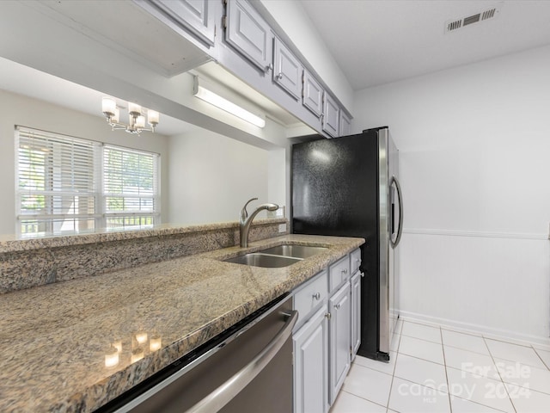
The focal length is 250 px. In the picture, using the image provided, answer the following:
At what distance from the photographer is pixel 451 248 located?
2.48m

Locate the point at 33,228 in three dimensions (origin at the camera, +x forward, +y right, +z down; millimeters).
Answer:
(3299, -3140, 284)

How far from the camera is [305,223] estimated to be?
2363mm

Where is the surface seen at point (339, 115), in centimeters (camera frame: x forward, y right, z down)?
(248, 62, -88)

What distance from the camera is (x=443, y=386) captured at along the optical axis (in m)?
1.67

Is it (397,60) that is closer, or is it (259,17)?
(259,17)

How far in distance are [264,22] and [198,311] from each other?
136 centimetres

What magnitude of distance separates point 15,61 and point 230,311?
1114 mm

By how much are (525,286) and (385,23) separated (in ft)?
8.09

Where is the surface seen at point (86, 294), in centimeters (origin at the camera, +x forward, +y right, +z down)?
(79, -58, 27)

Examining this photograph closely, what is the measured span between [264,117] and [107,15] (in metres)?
1.13

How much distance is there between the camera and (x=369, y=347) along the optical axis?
199 centimetres

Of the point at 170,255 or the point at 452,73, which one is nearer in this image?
the point at 170,255

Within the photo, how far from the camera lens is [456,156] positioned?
2.46m

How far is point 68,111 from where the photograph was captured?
11.6 feet

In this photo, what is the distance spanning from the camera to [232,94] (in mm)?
1535

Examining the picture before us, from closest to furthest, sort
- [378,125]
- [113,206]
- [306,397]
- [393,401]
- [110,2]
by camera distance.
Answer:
1. [110,2]
2. [306,397]
3. [393,401]
4. [378,125]
5. [113,206]

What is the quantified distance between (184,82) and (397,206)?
1.96 m

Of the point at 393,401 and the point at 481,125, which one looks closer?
the point at 393,401

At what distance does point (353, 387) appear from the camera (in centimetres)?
168

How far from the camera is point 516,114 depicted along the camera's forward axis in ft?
7.37

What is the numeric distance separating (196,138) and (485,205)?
4.10m

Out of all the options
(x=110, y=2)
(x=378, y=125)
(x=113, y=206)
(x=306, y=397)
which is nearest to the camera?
(x=110, y=2)
